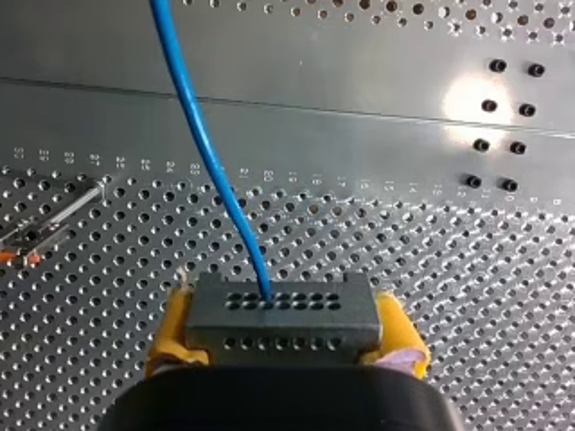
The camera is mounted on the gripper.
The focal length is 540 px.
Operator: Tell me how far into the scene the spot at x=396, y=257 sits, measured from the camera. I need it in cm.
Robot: 46.5 cm
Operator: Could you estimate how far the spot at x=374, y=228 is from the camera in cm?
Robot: 45.7 cm
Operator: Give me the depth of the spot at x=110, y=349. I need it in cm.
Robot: 48.0 cm
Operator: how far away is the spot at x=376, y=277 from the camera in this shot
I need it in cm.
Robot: 47.0 cm
